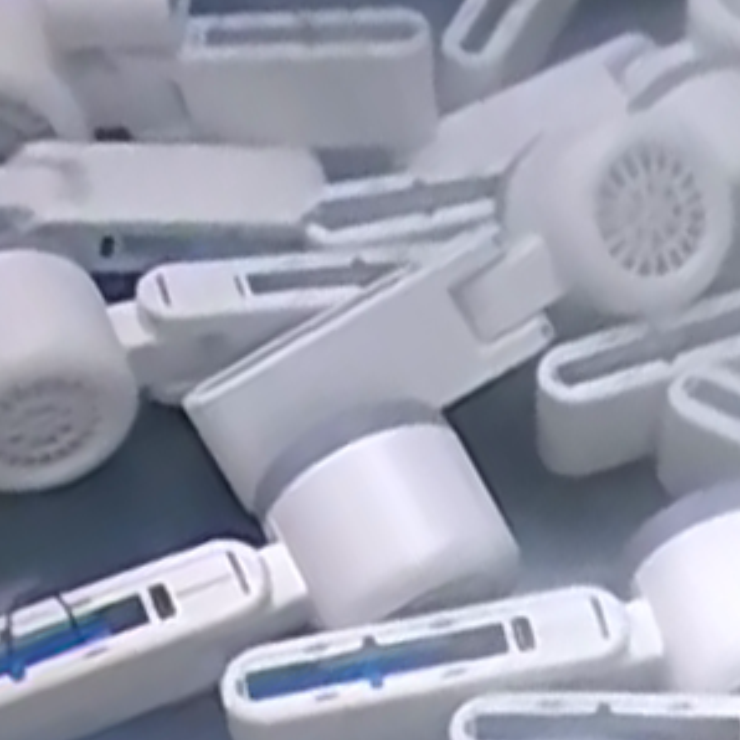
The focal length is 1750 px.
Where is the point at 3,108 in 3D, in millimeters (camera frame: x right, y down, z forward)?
(-107, -76, 535)

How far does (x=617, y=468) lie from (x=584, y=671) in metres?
0.098

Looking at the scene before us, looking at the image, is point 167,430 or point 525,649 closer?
point 525,649

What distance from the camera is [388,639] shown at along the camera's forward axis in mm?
436

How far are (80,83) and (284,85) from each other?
0.062m

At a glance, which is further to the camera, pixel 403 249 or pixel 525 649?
pixel 403 249

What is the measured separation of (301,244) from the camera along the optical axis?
0.522m

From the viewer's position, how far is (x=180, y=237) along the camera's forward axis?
21.05 inches

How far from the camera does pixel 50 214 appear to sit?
524 millimetres

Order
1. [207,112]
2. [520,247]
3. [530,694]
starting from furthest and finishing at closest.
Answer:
[207,112]
[520,247]
[530,694]

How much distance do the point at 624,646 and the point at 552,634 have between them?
0.020m

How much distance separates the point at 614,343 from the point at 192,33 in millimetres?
165

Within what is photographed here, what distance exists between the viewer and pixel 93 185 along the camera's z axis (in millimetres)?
535

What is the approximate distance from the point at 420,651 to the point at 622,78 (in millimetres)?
241

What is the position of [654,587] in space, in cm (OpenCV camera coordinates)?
(7.4, 5.7, 45.1)

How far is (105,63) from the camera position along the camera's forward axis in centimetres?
54.6

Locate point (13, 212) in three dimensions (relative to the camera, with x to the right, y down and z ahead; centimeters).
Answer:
(-10.1, -4.4, 51.5)

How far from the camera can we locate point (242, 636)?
0.436 m

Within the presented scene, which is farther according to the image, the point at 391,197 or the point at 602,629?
the point at 391,197

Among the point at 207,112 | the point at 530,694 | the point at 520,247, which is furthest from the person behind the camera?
the point at 207,112

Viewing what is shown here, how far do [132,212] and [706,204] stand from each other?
0.170 meters

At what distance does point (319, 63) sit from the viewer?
558 mm

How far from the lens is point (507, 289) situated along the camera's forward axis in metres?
0.497
